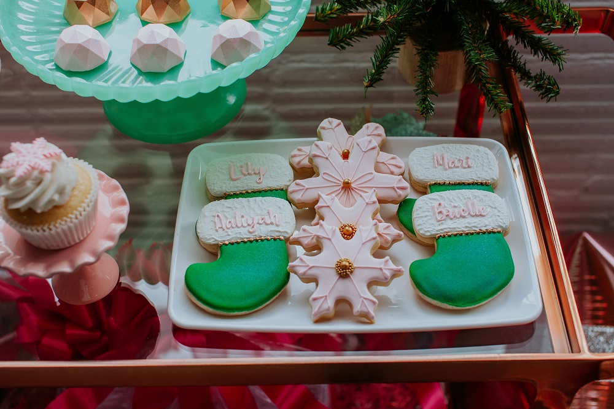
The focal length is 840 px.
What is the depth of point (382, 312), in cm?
81.6
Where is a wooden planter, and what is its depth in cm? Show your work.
Location: (443, 71)
Edge pixels: (398, 58), (466, 77)
Span in pixels = √((466 − 398)² + (77 − 58)²) = 71 px
Actual span ≈ 8.3 cm
Depth = focal length × actual span ÷ span in pixels = 840 × 8.3 ÷ 71 = 98.2 cm
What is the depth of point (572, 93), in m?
1.053
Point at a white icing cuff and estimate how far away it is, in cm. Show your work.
Location: (245, 219)
Edge pixels: (196, 225), (293, 214)
Span in pixels = √((293 − 196)² + (225 − 214)²) = 98 px
Actual span ≈ 9.9 cm
Depth = focal length × actual span ÷ span in pixels = 840 × 9.9 ÷ 98 = 84.9 cm
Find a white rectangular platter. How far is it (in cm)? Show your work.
Location: (401, 253)
Edge pixels: (174, 247), (536, 275)
Span in pixels = √((536 − 174)² + (275 − 247)²) = 363 px
Actual span ≈ 36.0 cm
Depth = focal length × actual span ÷ span in pixels = 840 × 36.0 ÷ 363 = 83.3 cm
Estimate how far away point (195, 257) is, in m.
0.857
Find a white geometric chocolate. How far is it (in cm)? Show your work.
Location: (80, 49)
Edge pixels: (55, 51), (110, 45)
Span in pixels = √((110 − 55)² + (51 − 45)²) = 55 px
Actual span ≈ 5.5 cm
Depth = focal length × actual span ÷ span in pixels = 840 × 5.5 ÷ 55 = 84.0 cm
